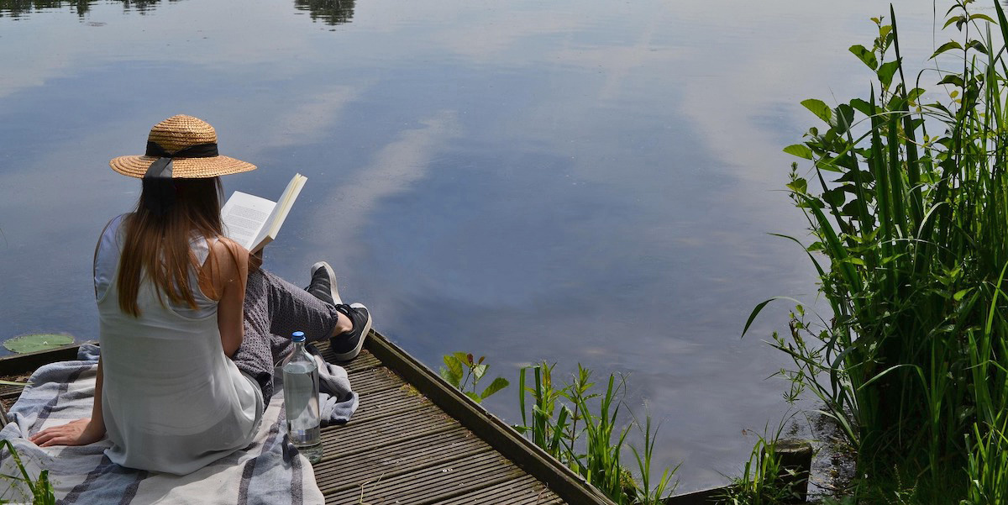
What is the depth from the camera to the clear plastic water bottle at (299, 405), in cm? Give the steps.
Edge pixels: (302, 331), (308, 460)
Physical size parallel to the image plane ≈ 34.9 cm
Size in the image = √((308 - 302)² + (460 - 331)²) = 129 px
Focal length ≈ 960 px
Depth = focal length · physical size / size in the image = 960 · 34.9 / 129 = 259.7 cm
